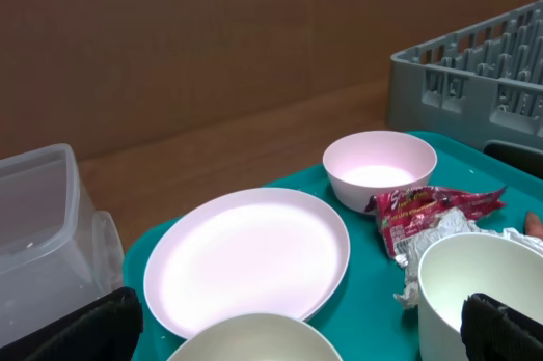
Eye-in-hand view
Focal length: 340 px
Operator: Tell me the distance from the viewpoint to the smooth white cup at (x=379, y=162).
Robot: roughly 41.4 cm
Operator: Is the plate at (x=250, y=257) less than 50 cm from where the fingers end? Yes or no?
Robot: yes
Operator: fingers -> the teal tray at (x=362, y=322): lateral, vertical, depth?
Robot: right by 4.7 cm, down by 13.7 cm, forward by 11.8 cm
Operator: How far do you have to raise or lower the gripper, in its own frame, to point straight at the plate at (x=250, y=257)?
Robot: down by 13.1 cm
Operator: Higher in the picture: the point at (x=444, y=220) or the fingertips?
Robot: the point at (x=444, y=220)
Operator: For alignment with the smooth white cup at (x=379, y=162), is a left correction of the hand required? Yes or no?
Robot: no
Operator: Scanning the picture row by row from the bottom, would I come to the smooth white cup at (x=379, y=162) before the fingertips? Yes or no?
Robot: no
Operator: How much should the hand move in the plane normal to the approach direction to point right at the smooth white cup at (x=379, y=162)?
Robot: right by 9.3 cm, down by 8.2 cm
